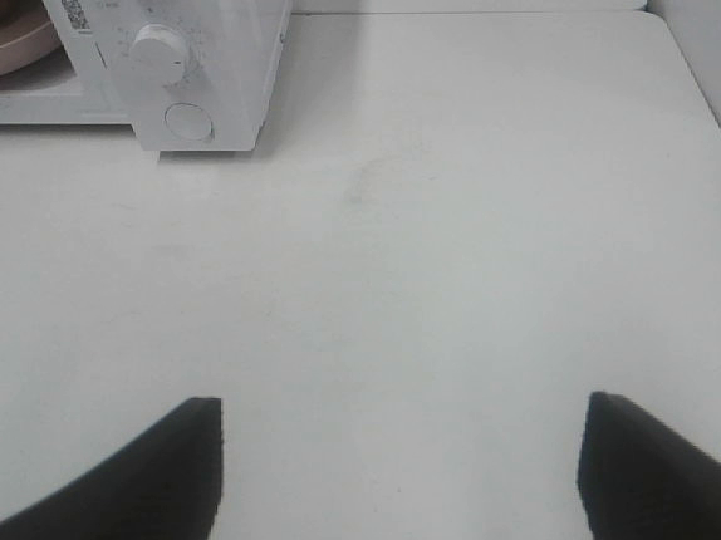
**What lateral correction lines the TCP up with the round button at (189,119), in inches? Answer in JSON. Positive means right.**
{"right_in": -5.9}

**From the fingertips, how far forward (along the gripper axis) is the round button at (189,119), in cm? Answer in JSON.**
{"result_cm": 37.7}

